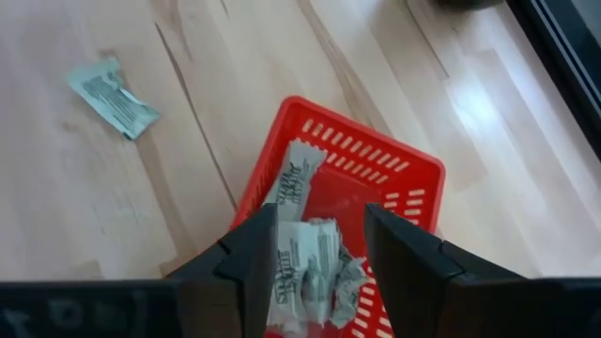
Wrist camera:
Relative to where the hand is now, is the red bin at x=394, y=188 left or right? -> Right, judging by the image.
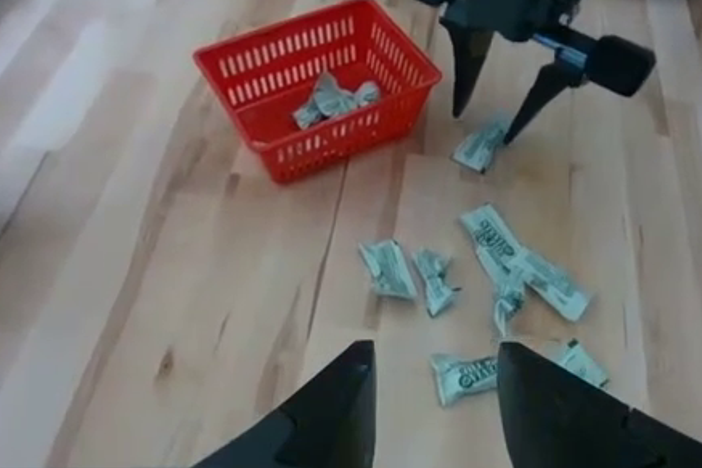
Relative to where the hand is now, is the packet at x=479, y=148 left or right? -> Right, judging by the image.
